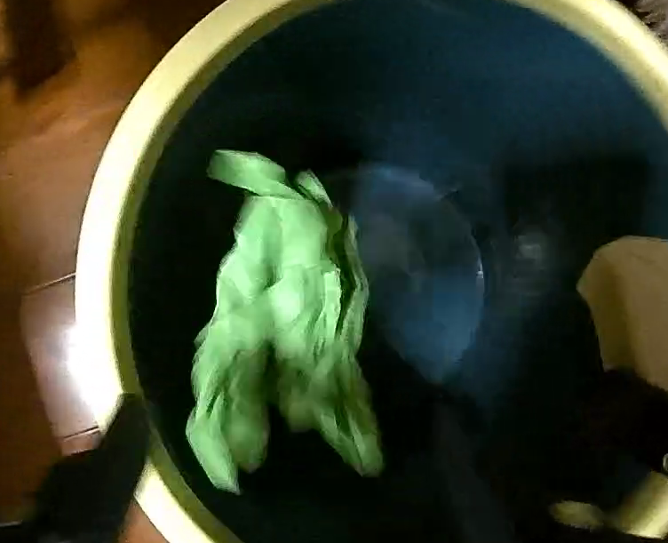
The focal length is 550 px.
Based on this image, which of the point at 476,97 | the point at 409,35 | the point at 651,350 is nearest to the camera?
the point at 651,350

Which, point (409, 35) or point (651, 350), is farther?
point (409, 35)

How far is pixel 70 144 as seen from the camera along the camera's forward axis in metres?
0.380

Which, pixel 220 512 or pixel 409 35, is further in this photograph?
pixel 409 35

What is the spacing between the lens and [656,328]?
145 mm

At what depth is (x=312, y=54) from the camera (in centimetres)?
19.7

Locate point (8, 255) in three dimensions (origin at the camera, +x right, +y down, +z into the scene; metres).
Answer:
(-0.255, -0.012, 0.377)

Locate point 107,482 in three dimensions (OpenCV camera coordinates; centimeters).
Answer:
(-3.9, 3.8, 8.6)

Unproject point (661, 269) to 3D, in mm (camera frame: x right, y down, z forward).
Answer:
(106, 0, 155)

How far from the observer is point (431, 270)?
1.078ft

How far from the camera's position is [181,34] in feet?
1.258

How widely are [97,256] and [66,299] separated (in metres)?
0.277

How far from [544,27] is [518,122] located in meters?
0.068

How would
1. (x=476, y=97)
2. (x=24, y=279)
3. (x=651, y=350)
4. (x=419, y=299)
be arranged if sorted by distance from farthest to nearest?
1. (x=24, y=279)
2. (x=419, y=299)
3. (x=476, y=97)
4. (x=651, y=350)

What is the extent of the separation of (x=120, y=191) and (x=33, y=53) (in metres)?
0.335

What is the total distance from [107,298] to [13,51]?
0.360 m

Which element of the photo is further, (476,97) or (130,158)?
(476,97)

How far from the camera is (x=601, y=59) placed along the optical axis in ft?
0.574

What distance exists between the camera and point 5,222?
377mm

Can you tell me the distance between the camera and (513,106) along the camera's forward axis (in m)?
0.234

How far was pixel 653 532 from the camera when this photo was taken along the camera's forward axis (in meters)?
0.157

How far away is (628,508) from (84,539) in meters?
0.187

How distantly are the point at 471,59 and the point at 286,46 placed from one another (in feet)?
0.280
